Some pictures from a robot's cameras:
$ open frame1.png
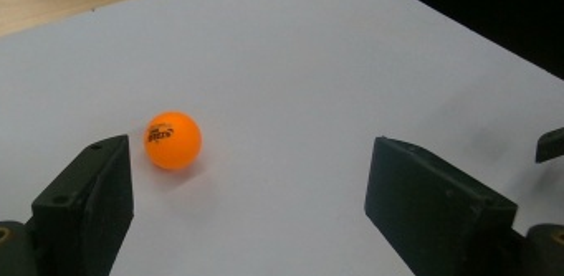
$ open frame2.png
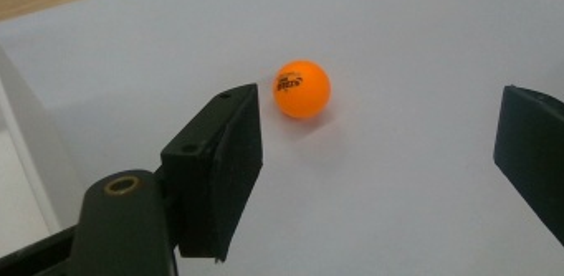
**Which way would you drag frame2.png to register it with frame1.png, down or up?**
down

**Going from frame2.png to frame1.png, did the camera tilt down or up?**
up

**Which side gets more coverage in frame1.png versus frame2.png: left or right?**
right

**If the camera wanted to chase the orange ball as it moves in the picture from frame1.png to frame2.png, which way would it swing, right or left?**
right

